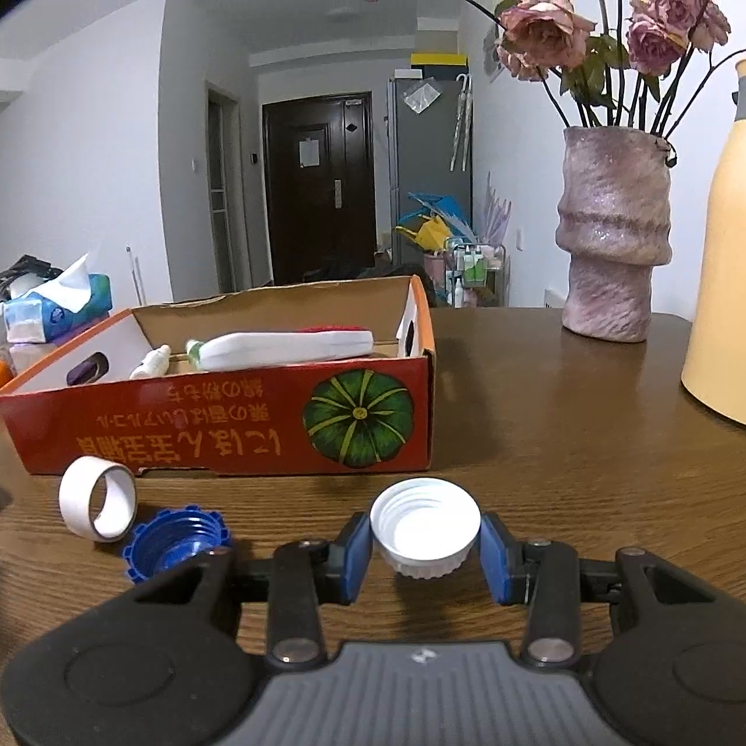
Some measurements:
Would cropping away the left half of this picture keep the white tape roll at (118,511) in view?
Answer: no
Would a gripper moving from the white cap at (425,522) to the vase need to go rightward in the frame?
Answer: yes
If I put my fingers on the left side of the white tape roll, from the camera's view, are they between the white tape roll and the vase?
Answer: no
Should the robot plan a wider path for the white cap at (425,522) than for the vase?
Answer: no
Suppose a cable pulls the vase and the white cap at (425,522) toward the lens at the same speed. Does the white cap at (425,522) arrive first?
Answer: yes
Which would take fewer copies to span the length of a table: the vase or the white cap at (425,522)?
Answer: the vase
